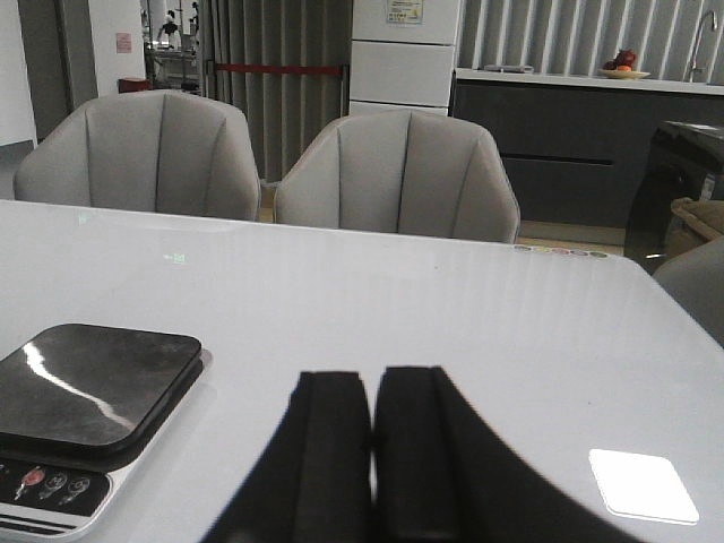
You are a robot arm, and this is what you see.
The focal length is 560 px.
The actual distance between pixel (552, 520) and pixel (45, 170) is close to 49 in.
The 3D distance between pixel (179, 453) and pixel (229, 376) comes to 4 in.
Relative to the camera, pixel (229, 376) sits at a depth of 19 in.
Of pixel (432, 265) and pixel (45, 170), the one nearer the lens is pixel (432, 265).
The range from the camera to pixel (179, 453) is 15 in.
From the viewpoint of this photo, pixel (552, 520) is 3 in away.
